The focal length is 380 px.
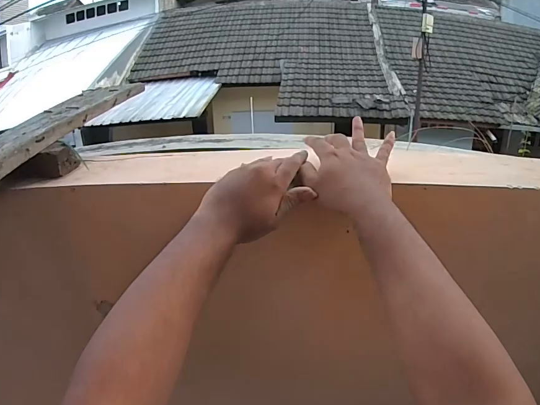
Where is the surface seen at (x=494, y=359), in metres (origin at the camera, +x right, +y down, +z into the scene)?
(0.161, 0.117, 0.226)

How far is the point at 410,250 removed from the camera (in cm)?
33.1

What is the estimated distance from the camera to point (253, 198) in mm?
431

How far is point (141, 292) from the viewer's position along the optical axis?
31.8 centimetres

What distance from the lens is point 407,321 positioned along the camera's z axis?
28.9 centimetres

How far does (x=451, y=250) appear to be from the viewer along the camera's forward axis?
51.0cm

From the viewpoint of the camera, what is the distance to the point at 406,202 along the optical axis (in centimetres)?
47.5

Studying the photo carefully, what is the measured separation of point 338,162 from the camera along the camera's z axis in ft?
1.455

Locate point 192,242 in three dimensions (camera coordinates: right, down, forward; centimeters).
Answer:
(-7.9, 3.9, 37.6)

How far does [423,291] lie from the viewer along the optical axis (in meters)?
0.294

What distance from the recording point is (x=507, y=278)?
20.74 inches

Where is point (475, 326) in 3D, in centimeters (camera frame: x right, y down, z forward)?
(15.6, 9.7, 25.2)
